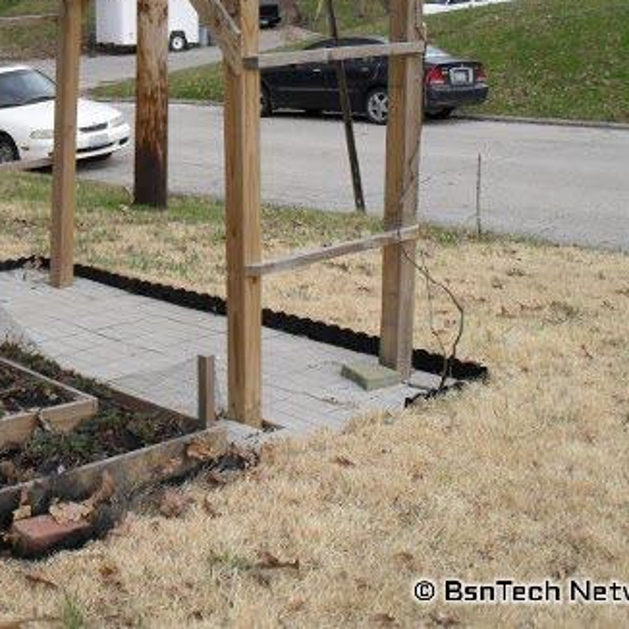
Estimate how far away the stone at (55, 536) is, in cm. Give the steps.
Opposite edges: (9, 543), (91, 523)
Real size: about 30.3 cm
Apparent size = sqrt((91 - 9)^2 + (543 - 523)^2) = 84 px
Focal length: about 1290 px
Distance = focal length * real size / apparent size = 1290 * 30.3 / 84 = 465.3 cm
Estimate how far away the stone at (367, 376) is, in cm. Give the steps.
Opposite edges: (343, 377), (400, 373)
Real size: about 29.2 cm
Apparent size = sqrt((400 - 343)^2 + (377 - 373)^2) = 57 px
Distance = focal length * real size / apparent size = 1290 * 29.2 / 57 = 660.8 cm
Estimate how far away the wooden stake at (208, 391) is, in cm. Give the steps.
Opposite edges: (206, 354), (206, 428)
Real size: about 31.6 cm
Apparent size = 428 - 354 = 74 px
Distance = focal length * real size / apparent size = 1290 * 31.6 / 74 = 550.9 cm
